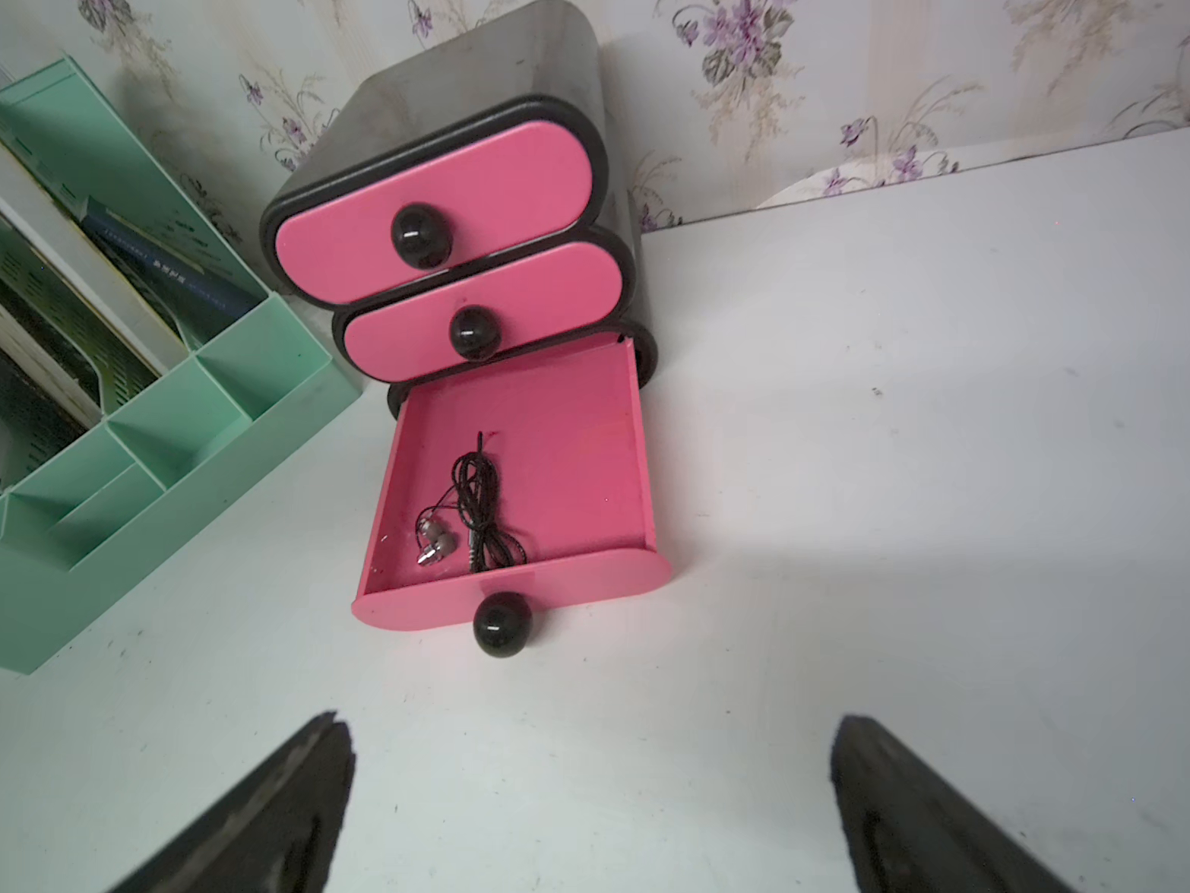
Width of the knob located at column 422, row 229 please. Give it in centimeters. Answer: 2.9 centimeters
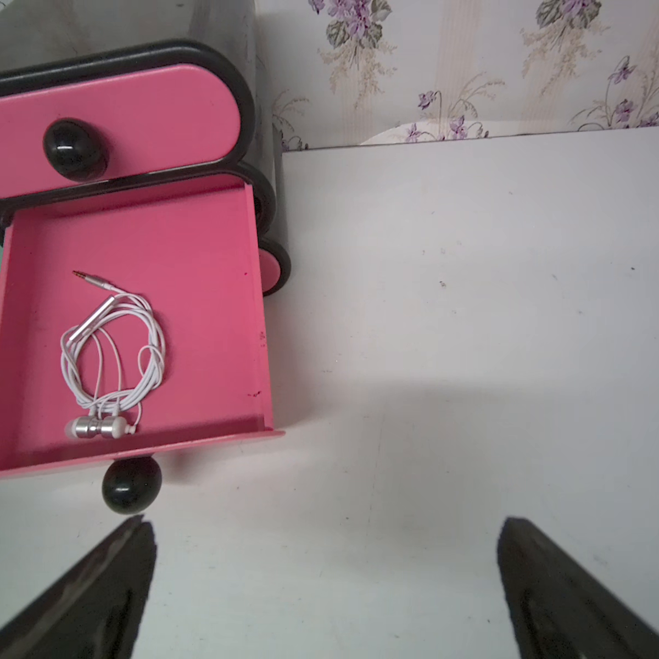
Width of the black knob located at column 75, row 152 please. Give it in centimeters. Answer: 2.9 centimeters
